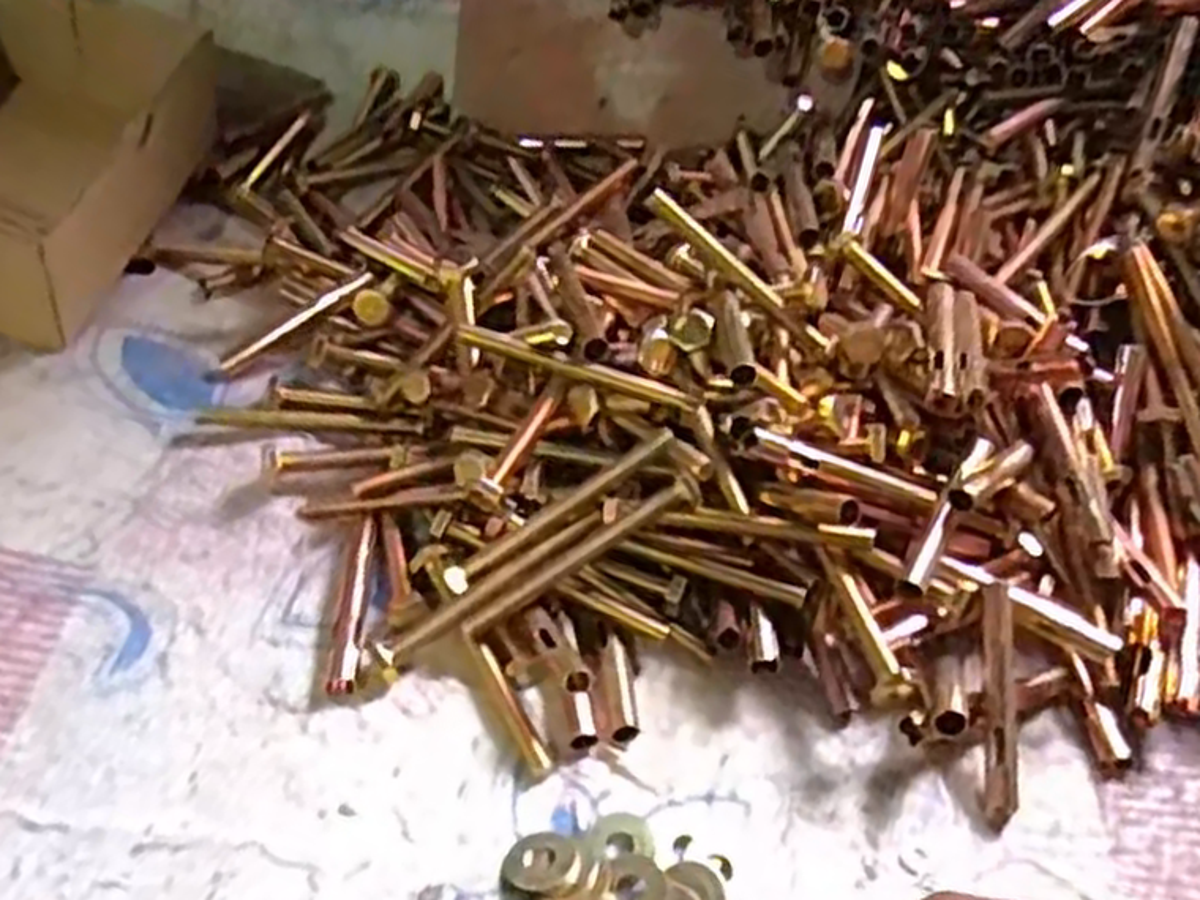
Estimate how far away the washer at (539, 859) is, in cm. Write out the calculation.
Edge pixels: (501, 865), (576, 865)
Real size: about 2.5 cm
Apparent size = 576 - 501 = 75 px
Focal length: about 1090 px
Distance = focal length * real size / apparent size = 1090 * 2.5 / 75 = 36.3 cm
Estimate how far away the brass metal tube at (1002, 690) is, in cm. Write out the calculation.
Edge pixels: (1000, 581), (999, 831)
Real size: about 9.4 cm
Apparent size = sqrt((1000 - 999)^2 + (831 - 581)^2) = 250 px
Distance = focal length * real size / apparent size = 1090 * 9.4 / 250 = 41.0 cm
